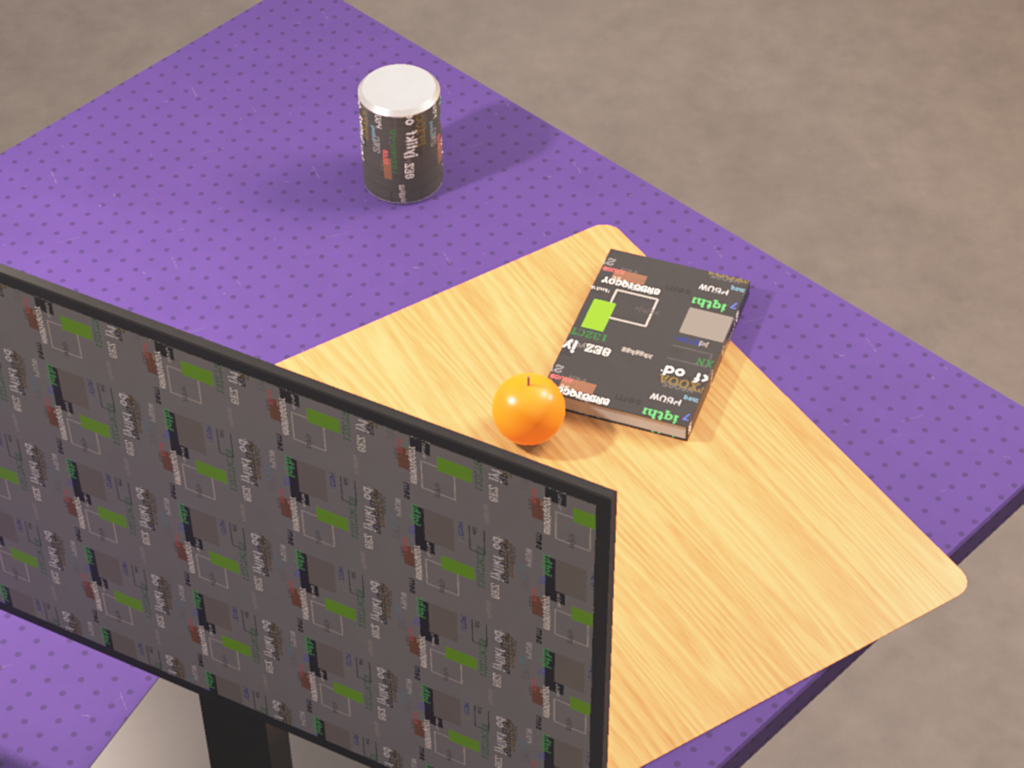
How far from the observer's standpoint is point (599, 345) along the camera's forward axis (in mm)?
2030

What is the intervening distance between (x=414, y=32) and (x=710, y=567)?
213.9cm

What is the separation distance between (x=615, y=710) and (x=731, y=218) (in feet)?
6.057

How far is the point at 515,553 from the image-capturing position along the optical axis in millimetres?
1367

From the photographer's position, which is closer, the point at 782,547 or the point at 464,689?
the point at 464,689

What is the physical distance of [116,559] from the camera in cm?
158.1

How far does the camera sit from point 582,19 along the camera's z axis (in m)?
3.890

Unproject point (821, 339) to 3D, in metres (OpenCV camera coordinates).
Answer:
(0.268, -0.039, 2.059)

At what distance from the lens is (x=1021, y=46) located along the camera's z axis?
383.1 cm

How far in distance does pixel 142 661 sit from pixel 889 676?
1.485 m

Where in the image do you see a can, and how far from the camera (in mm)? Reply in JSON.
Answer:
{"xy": [401, 133], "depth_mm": 2124}

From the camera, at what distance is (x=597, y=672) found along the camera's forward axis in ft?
4.618

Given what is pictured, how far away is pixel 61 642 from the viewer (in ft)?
6.007

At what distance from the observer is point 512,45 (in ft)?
12.607

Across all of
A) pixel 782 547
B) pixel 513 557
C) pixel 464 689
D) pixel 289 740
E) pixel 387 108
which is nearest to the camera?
pixel 513 557

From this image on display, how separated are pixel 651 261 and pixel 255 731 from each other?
639 mm

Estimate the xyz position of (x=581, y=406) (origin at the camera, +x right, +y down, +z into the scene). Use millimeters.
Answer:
(58, 19, 1992)

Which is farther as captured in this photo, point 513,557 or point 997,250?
point 997,250
